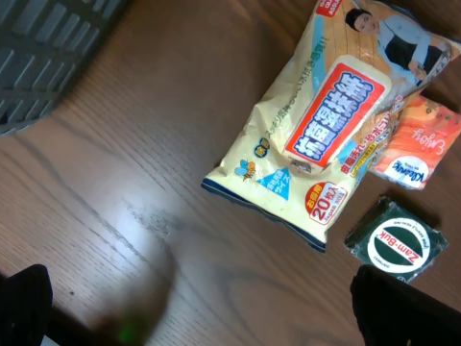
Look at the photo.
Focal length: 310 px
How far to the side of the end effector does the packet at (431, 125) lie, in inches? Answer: 7.9 inches right
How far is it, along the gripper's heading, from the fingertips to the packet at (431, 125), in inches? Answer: 7.3 inches
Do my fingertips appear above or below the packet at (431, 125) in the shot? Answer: below
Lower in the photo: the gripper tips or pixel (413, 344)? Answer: pixel (413, 344)
